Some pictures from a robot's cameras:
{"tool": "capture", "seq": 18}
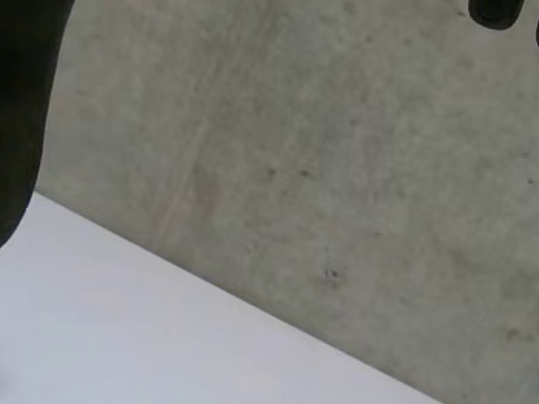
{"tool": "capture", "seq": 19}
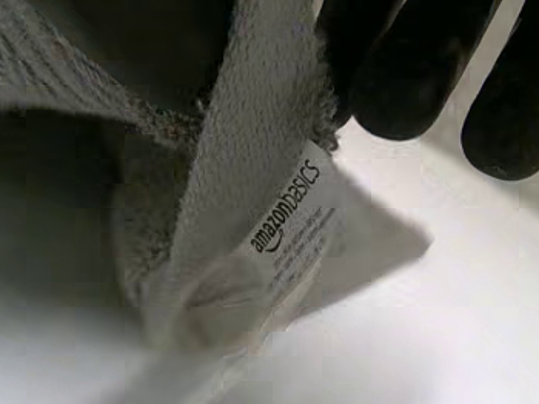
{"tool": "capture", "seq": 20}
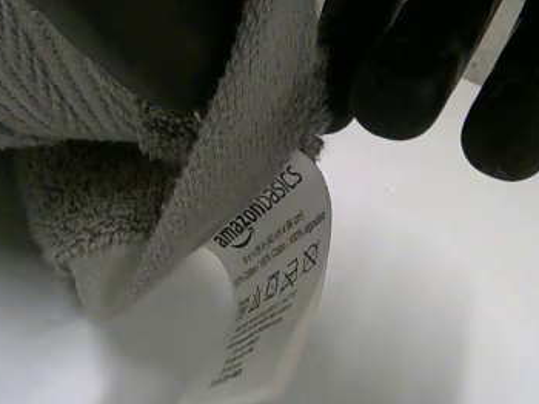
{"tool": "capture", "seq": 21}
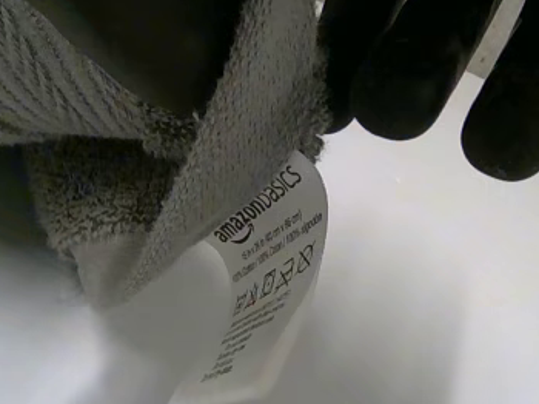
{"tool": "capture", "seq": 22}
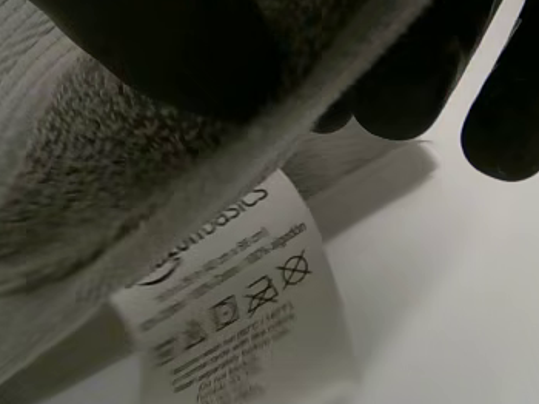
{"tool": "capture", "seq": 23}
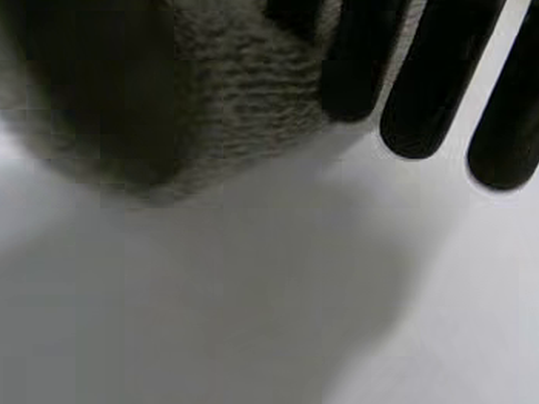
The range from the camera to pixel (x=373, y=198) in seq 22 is 11 inches.
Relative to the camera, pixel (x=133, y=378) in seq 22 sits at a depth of 8 inches.
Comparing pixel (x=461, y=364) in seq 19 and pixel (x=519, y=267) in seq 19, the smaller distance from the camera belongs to pixel (x=461, y=364) in seq 19.
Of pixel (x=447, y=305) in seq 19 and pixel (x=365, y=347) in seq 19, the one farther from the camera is pixel (x=447, y=305) in seq 19.
